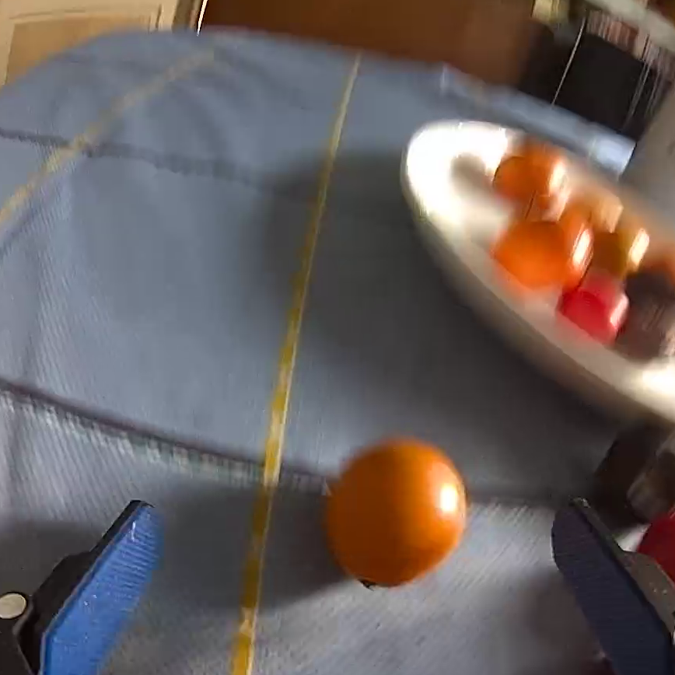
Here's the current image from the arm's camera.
Q: Does the width of the orange fruit near (x=395, y=515) exceed 2 centimetres? Yes or no?
A: yes
